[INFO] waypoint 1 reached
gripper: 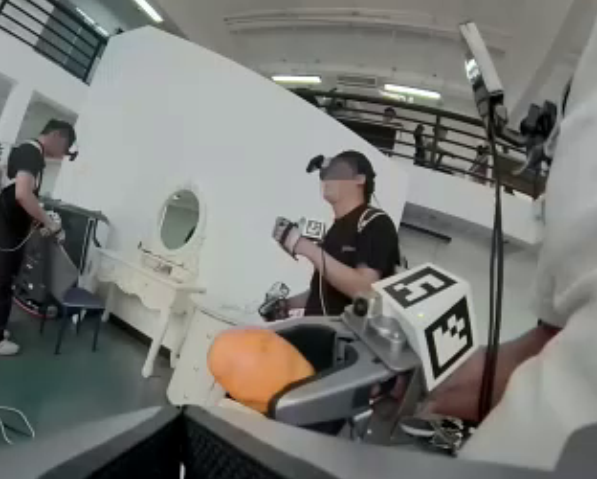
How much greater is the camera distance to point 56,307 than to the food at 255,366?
168 centimetres.
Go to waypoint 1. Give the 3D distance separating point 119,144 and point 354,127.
311 centimetres.
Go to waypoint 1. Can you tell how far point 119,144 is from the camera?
282 centimetres.
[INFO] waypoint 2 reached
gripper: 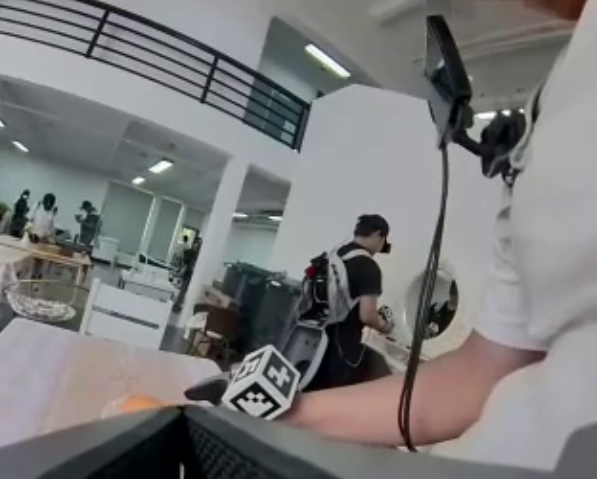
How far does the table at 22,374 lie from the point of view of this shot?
37 centimetres.
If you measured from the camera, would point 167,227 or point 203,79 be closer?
Point 203,79.
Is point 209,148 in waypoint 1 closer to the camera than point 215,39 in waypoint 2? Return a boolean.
True
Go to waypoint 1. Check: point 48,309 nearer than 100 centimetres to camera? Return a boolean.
False
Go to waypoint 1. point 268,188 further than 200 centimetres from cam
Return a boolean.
True
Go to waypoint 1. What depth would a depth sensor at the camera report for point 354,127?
414 centimetres.
